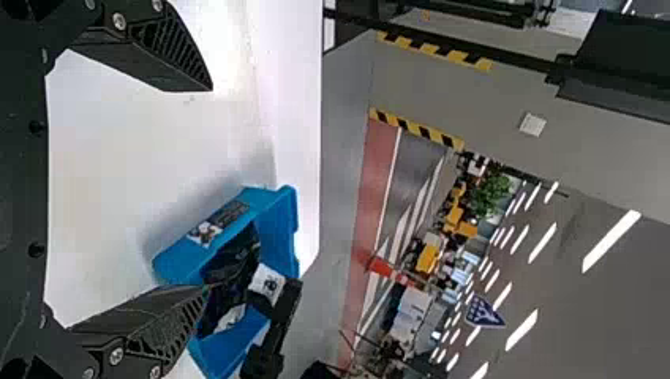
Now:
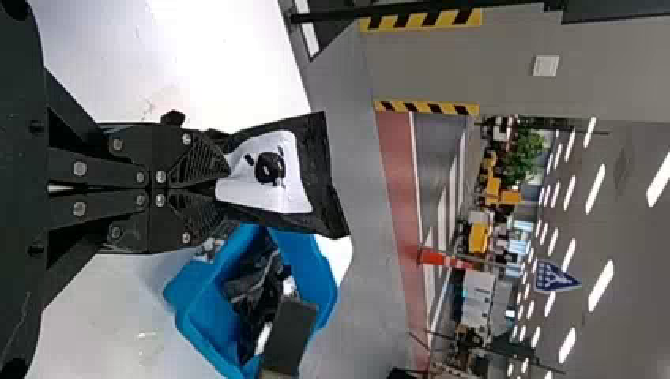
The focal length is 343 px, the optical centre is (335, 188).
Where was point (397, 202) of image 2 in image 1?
[364, 208]
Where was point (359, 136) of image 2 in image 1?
[347, 137]
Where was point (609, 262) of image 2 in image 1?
[534, 312]
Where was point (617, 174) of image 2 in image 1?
[564, 235]
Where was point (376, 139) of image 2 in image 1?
[362, 144]
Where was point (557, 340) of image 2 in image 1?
[470, 369]
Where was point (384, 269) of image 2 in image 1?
[334, 267]
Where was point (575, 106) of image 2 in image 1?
[548, 170]
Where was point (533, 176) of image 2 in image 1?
[493, 215]
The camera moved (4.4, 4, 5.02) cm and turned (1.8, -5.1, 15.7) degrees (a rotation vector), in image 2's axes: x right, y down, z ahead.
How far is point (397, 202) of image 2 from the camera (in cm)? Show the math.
Match in image 1: (364, 208)
Lens distortion: small
Without the rotation = (364, 208) rotated by (-1.8, 5.1, -15.7) degrees = (401, 206)
Disparity in x = 401 - 397 = 4 px, too small to triangulate
Depth: about 376.2 cm
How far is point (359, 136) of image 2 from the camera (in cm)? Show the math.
Match in image 1: (347, 137)
Lens distortion: small
Without the rotation = (347, 137) rotated by (-1.8, 5.1, -15.7) degrees = (364, 142)
Disparity in y = 142 - 136 = 6 px, too small to triangulate
Depth: about 262.1 cm
